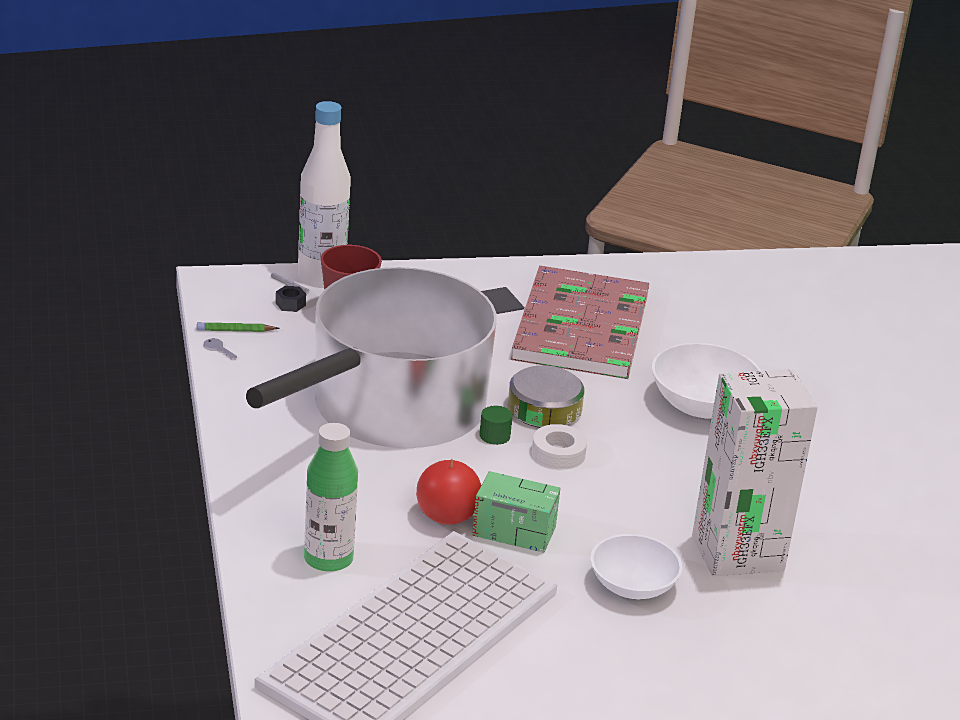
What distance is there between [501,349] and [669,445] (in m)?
0.259

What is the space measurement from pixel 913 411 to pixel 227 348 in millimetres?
802

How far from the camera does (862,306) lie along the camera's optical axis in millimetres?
2511

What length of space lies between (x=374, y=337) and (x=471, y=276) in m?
0.235

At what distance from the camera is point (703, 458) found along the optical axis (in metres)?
2.196

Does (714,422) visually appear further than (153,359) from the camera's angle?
No

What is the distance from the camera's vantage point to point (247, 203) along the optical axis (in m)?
4.450

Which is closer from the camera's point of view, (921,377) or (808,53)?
(921,377)

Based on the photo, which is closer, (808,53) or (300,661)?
(300,661)

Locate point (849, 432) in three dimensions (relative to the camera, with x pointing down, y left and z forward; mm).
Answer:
(83, -421, 2263)

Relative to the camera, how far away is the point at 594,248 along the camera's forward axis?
139.14 inches

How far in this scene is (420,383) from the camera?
2123mm

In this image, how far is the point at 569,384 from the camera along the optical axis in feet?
7.342

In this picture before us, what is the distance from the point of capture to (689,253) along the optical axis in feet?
8.513

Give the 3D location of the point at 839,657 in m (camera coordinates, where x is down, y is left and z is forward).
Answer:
(0.289, -0.349, 1.925)

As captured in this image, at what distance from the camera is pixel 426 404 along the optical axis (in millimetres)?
2140

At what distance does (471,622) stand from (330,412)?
1.236 ft
